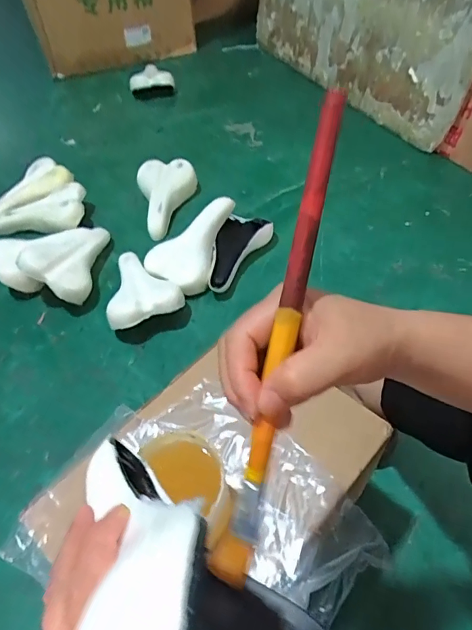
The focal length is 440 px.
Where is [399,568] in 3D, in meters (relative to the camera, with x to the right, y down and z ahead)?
(0.237, 0.366, 0.635)

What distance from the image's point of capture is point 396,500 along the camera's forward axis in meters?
0.697

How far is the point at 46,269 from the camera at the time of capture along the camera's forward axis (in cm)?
91.4

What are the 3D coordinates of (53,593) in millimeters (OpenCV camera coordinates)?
(-97, 148, 234)

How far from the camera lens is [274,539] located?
0.443 meters

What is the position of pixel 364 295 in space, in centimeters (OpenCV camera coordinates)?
(29.2, -4.5, 99.7)

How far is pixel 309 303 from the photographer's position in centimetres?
25.3

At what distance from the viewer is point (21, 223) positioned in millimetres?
1081

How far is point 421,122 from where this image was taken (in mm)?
1312

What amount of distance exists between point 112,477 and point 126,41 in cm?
168.8

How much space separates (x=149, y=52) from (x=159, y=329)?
1.213 meters

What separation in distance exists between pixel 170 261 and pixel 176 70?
1120 millimetres

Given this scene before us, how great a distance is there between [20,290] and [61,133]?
2.191ft

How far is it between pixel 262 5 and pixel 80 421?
1.528m

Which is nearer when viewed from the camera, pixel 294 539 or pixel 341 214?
pixel 294 539

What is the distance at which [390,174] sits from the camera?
1246mm

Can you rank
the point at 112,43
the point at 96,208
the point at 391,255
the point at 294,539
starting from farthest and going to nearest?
the point at 112,43 → the point at 96,208 → the point at 391,255 → the point at 294,539

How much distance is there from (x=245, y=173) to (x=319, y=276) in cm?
45.1

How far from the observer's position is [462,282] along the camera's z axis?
39.55 inches

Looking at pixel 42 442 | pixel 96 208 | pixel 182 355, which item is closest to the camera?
pixel 42 442

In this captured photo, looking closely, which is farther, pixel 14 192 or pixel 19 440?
pixel 14 192

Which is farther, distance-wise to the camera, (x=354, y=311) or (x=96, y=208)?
(x=96, y=208)

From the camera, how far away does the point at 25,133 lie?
142.8 cm
